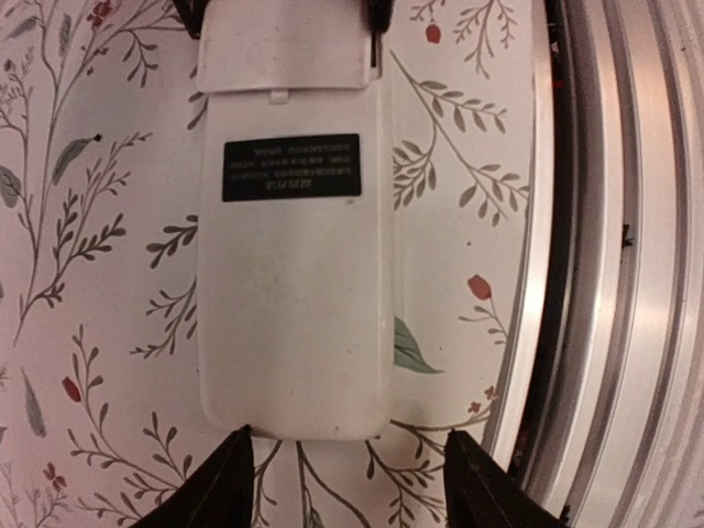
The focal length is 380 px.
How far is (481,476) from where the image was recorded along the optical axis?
2.66 inches

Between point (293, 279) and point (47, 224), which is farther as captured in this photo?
point (47, 224)

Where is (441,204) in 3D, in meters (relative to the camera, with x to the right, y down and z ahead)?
(0.028, -0.017, 0.111)

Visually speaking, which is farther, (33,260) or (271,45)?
(33,260)

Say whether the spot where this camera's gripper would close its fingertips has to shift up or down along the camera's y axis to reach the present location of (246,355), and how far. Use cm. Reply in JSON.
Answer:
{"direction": "up", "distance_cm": 2.6}

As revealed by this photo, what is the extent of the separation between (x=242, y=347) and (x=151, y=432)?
0.203 feet

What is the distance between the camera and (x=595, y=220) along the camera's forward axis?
0.11 meters

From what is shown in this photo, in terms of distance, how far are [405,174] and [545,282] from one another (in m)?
0.06

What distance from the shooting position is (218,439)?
112 mm

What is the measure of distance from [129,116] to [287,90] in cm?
6.9

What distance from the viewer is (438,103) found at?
11.2 centimetres

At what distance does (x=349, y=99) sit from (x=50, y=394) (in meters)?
0.16

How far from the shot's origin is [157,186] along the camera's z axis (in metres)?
0.12

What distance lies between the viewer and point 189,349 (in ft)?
0.37

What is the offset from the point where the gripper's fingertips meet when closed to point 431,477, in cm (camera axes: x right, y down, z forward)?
(2.7, 2.1, 1.5)

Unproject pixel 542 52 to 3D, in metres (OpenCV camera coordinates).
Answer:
(0.072, -0.077, 0.113)

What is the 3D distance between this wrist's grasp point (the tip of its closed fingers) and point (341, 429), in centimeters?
0.7

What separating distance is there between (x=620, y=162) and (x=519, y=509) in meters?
0.12

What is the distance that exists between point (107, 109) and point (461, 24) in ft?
0.45

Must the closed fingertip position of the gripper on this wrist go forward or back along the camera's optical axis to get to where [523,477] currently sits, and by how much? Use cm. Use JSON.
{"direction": "forward", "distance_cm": 1.7}

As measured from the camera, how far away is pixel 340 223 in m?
0.09

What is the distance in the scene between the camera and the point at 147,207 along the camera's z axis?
11.5 centimetres

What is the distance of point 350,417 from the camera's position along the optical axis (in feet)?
0.30

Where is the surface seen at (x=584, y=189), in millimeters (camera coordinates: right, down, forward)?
(84, -25, 114)

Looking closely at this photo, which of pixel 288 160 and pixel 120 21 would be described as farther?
pixel 120 21
